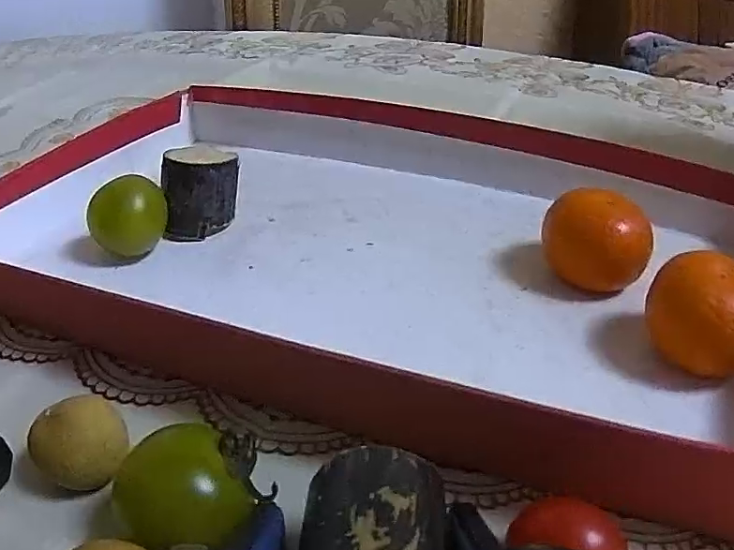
**Question:** Would the round orange fruit at pixel <594, 231> be too wide for fingers opened to 2cm? Yes or no?
**Answer:** yes

**Question:** With the red tomato at pixel <568, 524> as the goal, is the required motion of the tray at pixel <381, 295> to the left or to the right in the image?
**Answer:** right

**Question:** For the tray at pixel <381, 295> to end up at the round orange fruit at pixel <594, 231>, does it shift right or left?
**Answer:** right

**Question:** Picture-wise, does getting the red tomato at pixel <568, 524> to the tray at pixel <381, 295> require moving it down or up?
**Answer:** up

**Question:** For reaching the red tomato at pixel <568, 524>, does the round orange fruit at pixel <594, 231> go up or down in the picture?
**Answer:** down

**Question:** Suppose the round orange fruit at pixel <594, 231> doesn't move. Would the red tomato at pixel <568, 524> have to travel farther from the camera or closer to the camera to reach it?
**Answer:** farther

